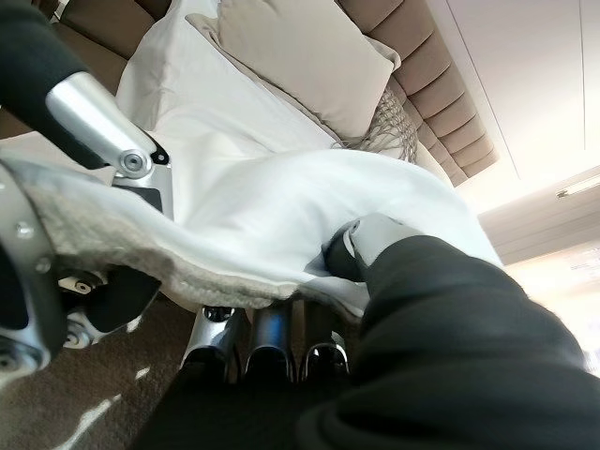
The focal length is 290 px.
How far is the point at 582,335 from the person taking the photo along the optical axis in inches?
91.80

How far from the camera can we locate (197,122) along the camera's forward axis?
0.513 m

